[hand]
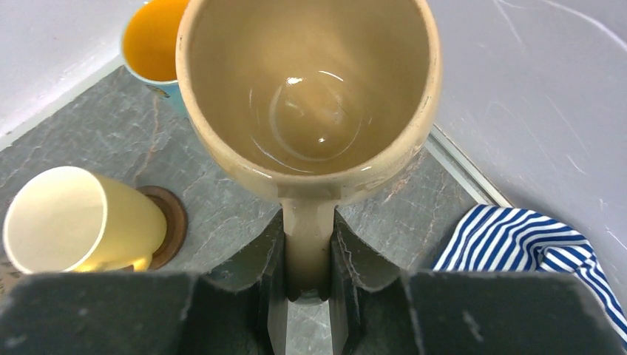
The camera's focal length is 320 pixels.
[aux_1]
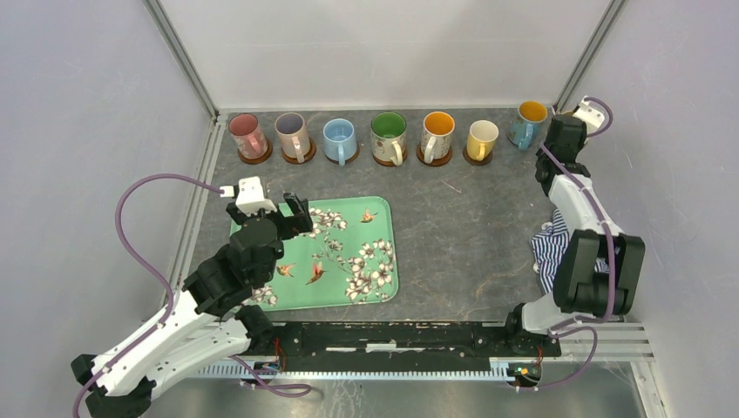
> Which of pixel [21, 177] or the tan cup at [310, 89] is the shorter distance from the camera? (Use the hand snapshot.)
The tan cup at [310, 89]
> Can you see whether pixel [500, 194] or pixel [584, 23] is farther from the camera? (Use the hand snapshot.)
Pixel [500, 194]
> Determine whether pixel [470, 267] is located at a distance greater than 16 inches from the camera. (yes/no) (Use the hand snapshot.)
No
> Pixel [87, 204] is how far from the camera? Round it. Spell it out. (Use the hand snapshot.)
Ten inches
